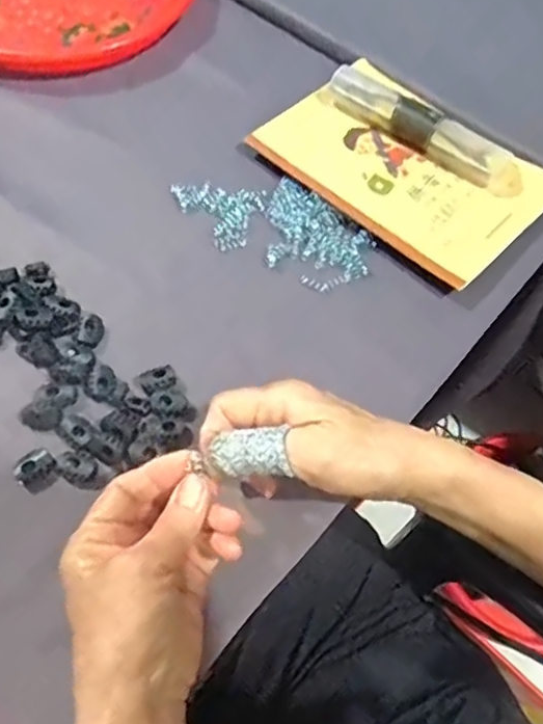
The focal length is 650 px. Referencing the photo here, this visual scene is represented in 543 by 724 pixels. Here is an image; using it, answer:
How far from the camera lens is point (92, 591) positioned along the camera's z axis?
0.929ft

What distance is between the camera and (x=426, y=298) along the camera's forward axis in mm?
454

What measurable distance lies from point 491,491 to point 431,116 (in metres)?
0.31

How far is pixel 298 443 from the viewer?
1.013 feet

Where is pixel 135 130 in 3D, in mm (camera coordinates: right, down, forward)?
(-109, -187, 529)

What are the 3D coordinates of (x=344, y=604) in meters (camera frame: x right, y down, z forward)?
(0.051, 0.169, 0.449)

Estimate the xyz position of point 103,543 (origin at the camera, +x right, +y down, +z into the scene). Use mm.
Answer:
(-78, 85, 310)

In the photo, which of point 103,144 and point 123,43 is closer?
point 103,144

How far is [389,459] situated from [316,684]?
187mm

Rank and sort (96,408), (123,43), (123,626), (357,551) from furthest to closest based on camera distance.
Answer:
(123,43) → (357,551) → (96,408) → (123,626)

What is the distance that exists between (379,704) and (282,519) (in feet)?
0.44

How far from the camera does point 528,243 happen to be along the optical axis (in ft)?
1.57

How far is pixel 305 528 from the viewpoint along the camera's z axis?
14.79 inches

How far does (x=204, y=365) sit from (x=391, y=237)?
0.16 metres

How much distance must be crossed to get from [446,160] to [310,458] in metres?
0.30

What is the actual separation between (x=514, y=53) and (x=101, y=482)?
58.0cm

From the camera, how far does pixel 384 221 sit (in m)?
0.47

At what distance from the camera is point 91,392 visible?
0.41 m

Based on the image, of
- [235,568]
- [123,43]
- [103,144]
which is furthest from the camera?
[123,43]

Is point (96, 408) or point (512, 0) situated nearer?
point (96, 408)

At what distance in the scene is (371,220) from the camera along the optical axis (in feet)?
1.55

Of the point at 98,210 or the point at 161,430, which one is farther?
the point at 98,210

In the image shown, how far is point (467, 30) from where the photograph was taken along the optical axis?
26.51 inches
